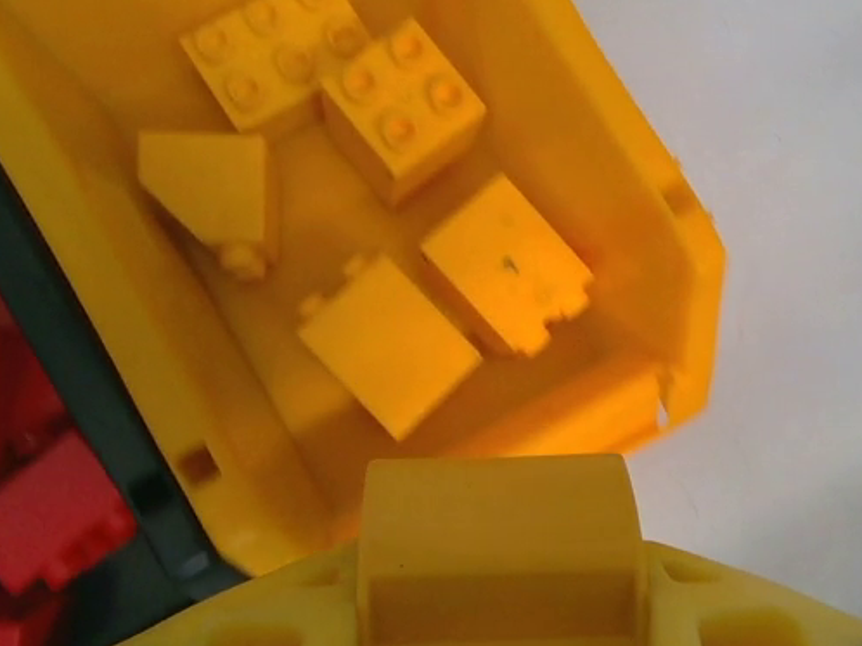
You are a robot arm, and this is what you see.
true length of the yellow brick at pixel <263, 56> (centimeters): 4.7
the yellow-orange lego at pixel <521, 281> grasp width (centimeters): 3.9
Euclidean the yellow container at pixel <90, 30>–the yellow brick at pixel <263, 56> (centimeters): 4.3
